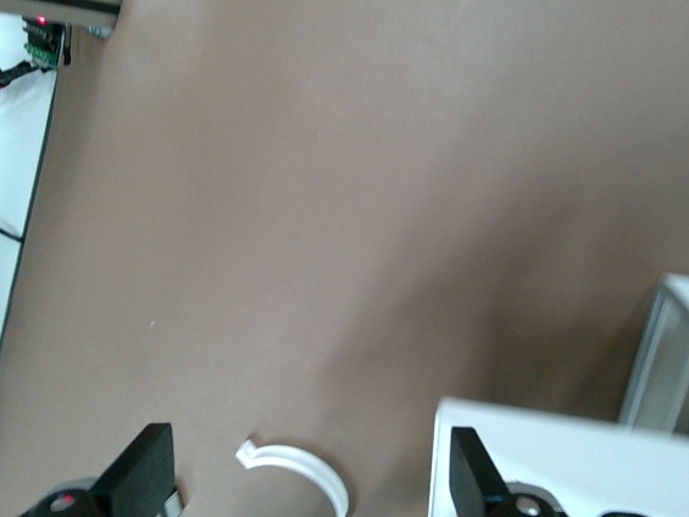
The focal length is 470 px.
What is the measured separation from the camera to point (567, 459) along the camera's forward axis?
9.21 inches

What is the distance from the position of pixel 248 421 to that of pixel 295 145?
36.0cm

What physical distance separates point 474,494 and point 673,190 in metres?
0.382

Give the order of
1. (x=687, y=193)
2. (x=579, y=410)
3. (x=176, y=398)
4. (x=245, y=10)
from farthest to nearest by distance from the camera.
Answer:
(x=176, y=398)
(x=579, y=410)
(x=245, y=10)
(x=687, y=193)

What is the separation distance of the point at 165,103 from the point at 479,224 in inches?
13.28

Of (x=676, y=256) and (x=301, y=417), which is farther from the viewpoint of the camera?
(x=301, y=417)

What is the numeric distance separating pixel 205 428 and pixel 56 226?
32.1 centimetres

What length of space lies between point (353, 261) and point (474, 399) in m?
0.201

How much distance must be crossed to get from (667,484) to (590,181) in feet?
0.852

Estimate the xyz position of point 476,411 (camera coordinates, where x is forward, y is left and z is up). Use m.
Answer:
(0.263, -0.074, -0.086)

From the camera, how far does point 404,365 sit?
51.6 centimetres

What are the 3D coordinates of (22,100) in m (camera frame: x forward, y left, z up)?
(0.519, 0.354, 0.174)

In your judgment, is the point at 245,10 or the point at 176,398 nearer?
the point at 245,10

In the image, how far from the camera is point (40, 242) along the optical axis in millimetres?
593

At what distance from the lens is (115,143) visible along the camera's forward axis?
51.5 cm

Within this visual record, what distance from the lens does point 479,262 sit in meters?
0.455

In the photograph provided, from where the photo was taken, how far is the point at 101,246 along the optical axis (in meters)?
0.570

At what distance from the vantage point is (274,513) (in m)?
0.657

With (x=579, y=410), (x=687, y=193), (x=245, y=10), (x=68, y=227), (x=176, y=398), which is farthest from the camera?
(x=176, y=398)

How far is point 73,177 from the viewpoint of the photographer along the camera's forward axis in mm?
545

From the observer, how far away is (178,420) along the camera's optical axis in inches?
25.18

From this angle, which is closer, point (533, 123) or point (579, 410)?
point (533, 123)

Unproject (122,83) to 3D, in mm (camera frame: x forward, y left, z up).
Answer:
(488, 229, 181)
